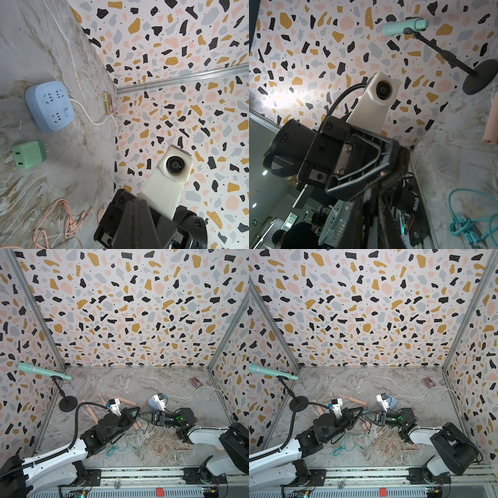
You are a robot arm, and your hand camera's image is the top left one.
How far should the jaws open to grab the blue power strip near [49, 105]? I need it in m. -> 0.094 meters.
